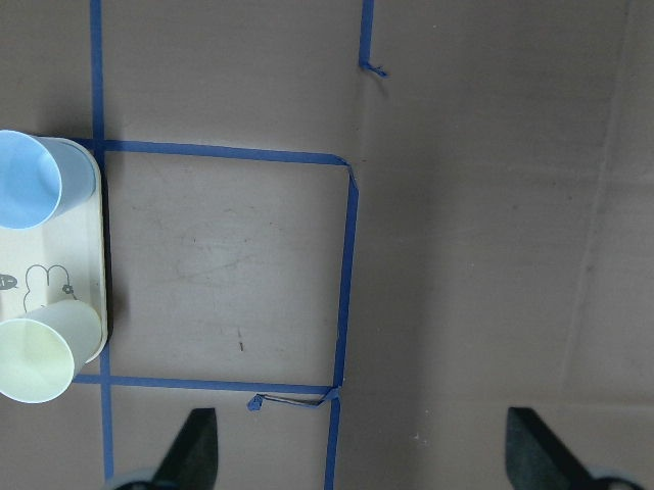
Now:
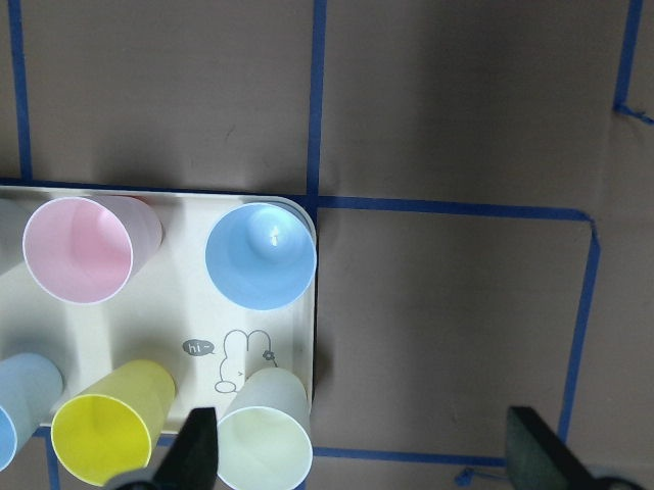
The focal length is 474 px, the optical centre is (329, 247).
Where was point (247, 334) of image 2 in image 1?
[47, 269]
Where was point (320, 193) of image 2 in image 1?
[106, 137]
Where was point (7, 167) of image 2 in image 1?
out of view
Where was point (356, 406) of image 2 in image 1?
[153, 337]
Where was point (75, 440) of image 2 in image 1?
out of view
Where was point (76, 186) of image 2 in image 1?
out of view
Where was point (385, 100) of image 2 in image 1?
[158, 53]
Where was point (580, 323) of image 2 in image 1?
[348, 258]
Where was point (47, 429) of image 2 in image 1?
out of view
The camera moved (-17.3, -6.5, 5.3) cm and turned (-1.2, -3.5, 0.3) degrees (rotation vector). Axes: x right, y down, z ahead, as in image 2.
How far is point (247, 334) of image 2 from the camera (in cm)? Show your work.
In image 1: (47, 269)
Lens distortion: small
With the camera's turn undone = (47, 269) rotated by (1.2, 3.5, -0.3) degrees = (85, 260)
Disparity in x = 85 - 247 = -162 px
Pixels from centre = 85 - 329 = -244 px
Depth = (focal length * move right - pixels from centre * move ahead) / disparity = (474 * (-17.3) - (-244) * 5.3) / (-162) = (-8200.2 - (-1293.2)) / (-162) = -6907 / (-162) = 42.6 cm
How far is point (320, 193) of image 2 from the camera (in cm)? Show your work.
In image 1: (106, 137)
Lens distortion: small
With the camera's turn undone = (106, 137) rotated by (1.2, 3.5, -0.3) degrees = (139, 131)
Disparity in x = 139 - 320 = -181 px
Pixels from centre = 139 - 329 = -190 px
Depth = (focal length * move right - pixels from centre * move ahead) / disparity = (474 * (-17.3) - (-190) * 5.3) / (-181) = (-8200.2 - (-1007)) / (-181) = -7193.2 / (-181) = 39.7 cm
